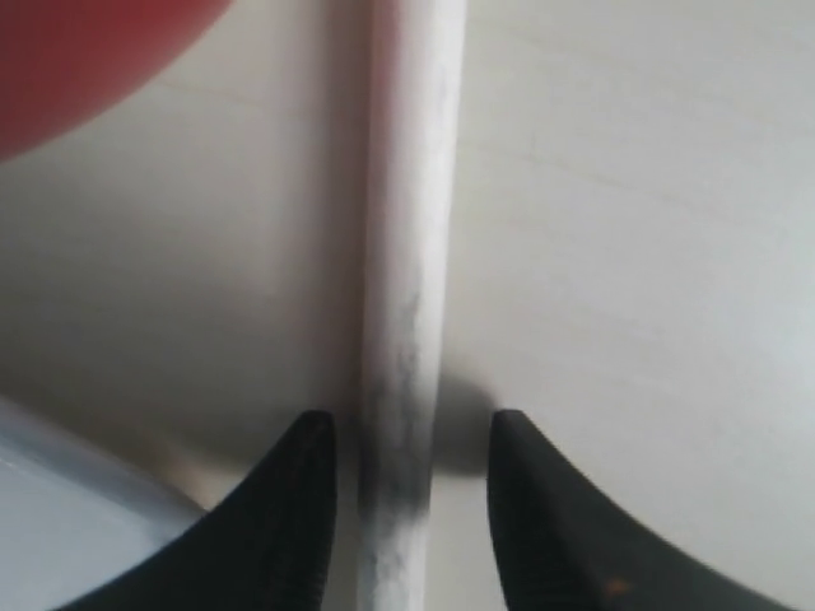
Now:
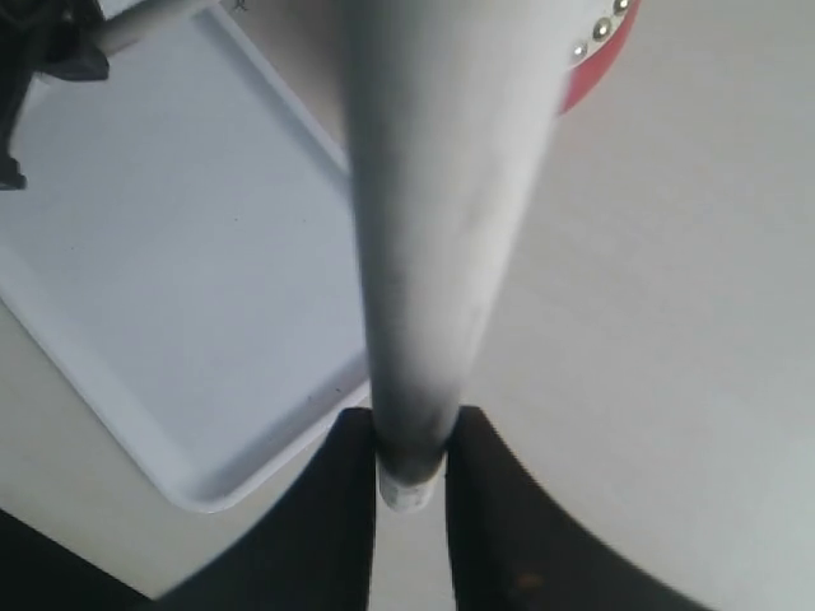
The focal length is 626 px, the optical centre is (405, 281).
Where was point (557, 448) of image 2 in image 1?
out of view
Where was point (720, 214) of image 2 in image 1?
out of view
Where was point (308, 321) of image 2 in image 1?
out of view
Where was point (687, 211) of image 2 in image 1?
[807, 117]
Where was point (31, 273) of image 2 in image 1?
out of view
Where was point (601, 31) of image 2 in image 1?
out of view
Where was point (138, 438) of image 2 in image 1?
out of view
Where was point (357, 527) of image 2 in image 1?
on the gripper
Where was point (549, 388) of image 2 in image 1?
out of view
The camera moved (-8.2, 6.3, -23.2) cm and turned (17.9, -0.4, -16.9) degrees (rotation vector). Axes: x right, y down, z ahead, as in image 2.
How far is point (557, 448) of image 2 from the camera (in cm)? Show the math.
In image 1: out of view, so can't triangulate
Depth ≈ 34.3 cm
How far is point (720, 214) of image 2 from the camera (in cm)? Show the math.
In image 1: out of view, so can't triangulate
Depth ≈ 33.6 cm
